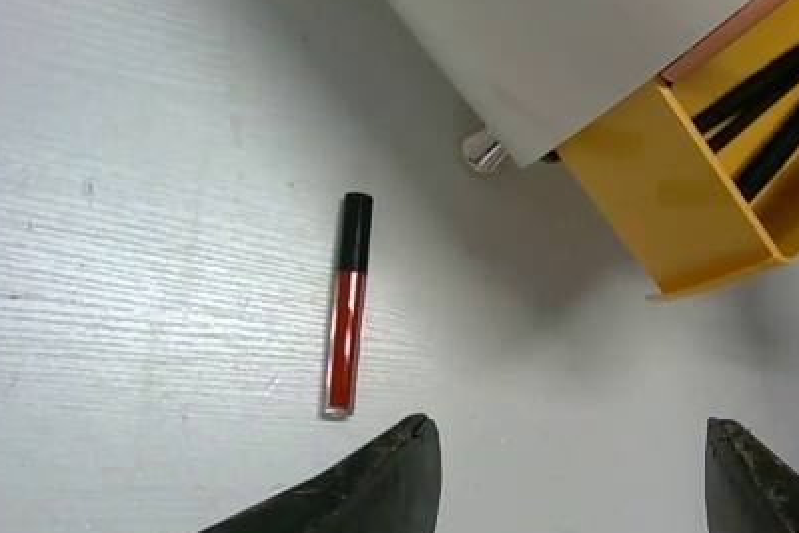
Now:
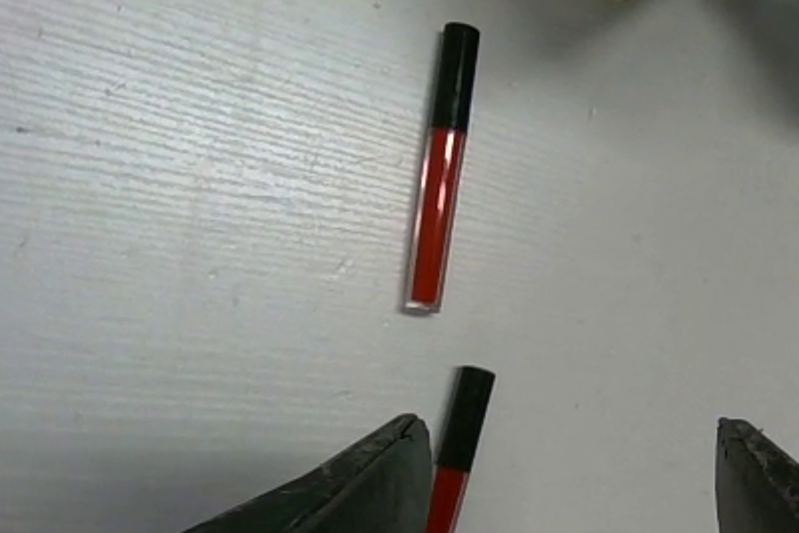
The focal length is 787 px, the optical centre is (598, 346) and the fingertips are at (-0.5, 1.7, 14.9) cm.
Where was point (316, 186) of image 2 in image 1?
[247, 323]
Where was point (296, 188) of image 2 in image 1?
[231, 326]
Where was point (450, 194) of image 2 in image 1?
[356, 320]
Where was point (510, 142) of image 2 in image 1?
[405, 280]
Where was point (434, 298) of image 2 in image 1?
[348, 403]
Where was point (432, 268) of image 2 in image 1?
[345, 379]
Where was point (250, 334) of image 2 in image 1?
[196, 444]
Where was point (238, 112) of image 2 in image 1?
[184, 271]
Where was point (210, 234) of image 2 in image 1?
[163, 366]
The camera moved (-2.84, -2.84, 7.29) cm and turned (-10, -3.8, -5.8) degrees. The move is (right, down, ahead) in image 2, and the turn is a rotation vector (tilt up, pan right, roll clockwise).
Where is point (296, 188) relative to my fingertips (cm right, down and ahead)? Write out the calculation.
Same point in image 1: (231, 326)
Lens distortion: small
With the camera's turn undone = (231, 326) rotated by (10, 3.8, 5.8) degrees = (296, 155)
Shift in y = 155 − 188 = -33 px
Pixels from centre = 155 − 346 = -191 px
Depth = (focal length × move down − pixels from centre × move ahead) / shift = (787 × (-2.84) − (-191) × 7.29) / (-33) = (-2235.08 − (-1392.39)) / (-33) = -842.69 / (-33) = 25.5 cm
Right of the camera = (x − centre x) × depth / focal length = (296 − 598) × 25.5 / 787 = -9.8 cm
Down from the camera = (y − centre y) × depth / focal length = (188 − 346) × 25.5 / 787 = -5.1 cm
Offset = (right, down, depth) − fingertips = (-9.8, -5.1, 25.5) − (-0.5, 1.7, 14.9) = (-9.3, -6.8, 10.6) cm
Would the fingertips close on that exact spot? no
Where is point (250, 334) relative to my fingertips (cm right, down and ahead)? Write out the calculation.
Same point in image 1: (196, 444)
Lens distortion: small
With the camera's turn undone = (196, 444) rotated by (10, 3.8, 5.8) degrees = (260, 268)
Shift in y = 268 − 334 = -66 px
Pixels from centre = 268 − 346 = -78 px
Depth = (focal length × move down − pixels from centre × move ahead) / shift = (787 × (-2.84) − (-78) × 7.29) / (-66) = (-2235.08 − (-568.62)) / (-66) = -1666.46 / (-66) = 25.2 cm
Right of the camera = (x − centre x) × depth / focal length = (250 − 598) × 25.2 / 787 = -11.1 cm
Down from the camera = (y − centre y) × depth / focal length = (334 − 346) × 25.2 / 787 = -0.4 cm
Offset = (right, down, depth) − fingertips = (-11.1, -0.4, 25.2) − (-0.5, 1.7, 14.9) = (-10.6, -2.1, 10.3) cm
Would the fingertips close on that exact spot? no
